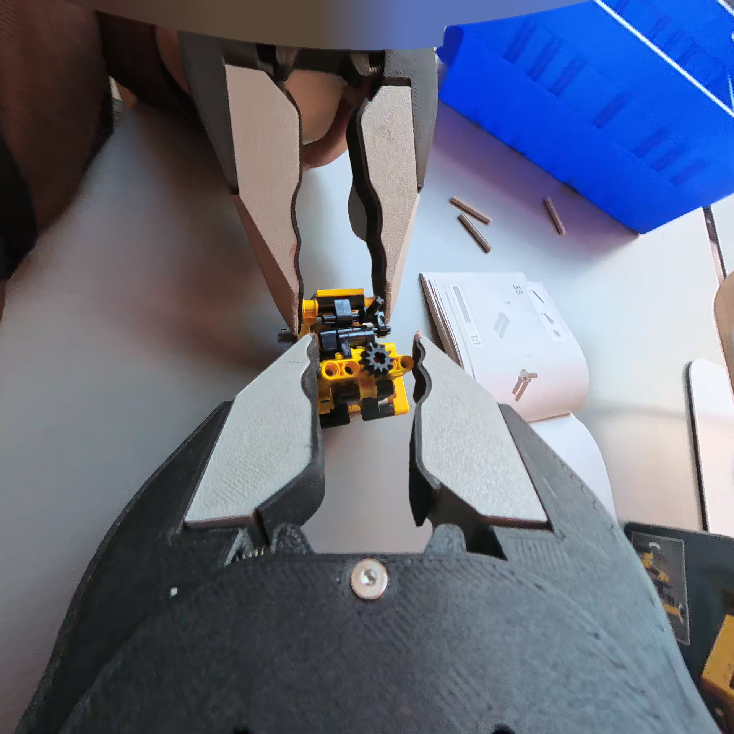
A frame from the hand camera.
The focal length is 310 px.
depth reading for the point at (86, 430): 0.140 metres
the point at (33, 57) camera depth: 0.129 metres
farthest of the point at (28, 205) and the point at (541, 133): the point at (541, 133)
depth margin the point at (644, 177) over the point at (34, 250): 0.129 metres
the point at (486, 178) camera depth: 0.280 metres
estimated 3D distance, the point at (644, 177) to the point at (541, 133): 0.103 metres
